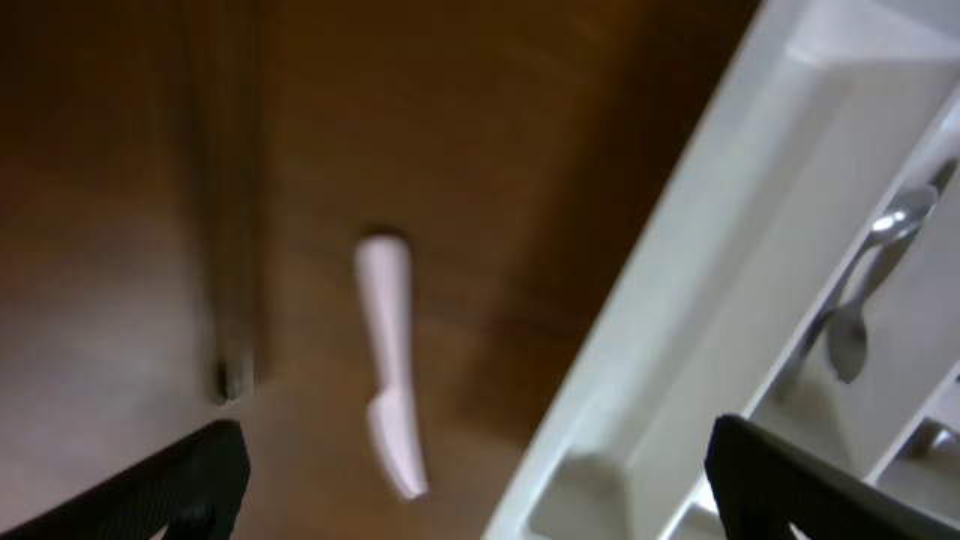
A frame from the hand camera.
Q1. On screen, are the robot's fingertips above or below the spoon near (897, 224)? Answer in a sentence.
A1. In the frame, the robot's fingertips are below the spoon near (897, 224).

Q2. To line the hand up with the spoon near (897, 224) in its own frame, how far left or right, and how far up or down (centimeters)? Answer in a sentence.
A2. To center the spoon near (897, 224) on the tool axis, the gripper moves 22.8 cm to the right and 2.1 cm down.

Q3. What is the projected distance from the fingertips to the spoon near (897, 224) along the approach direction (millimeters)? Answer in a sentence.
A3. The forward distance from the fingertips along the approach axis to the spoon near (897, 224) is 178 mm.

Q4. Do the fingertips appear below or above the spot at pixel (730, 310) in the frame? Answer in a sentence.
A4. In the frame, the fingertips are below the spot at pixel (730, 310).

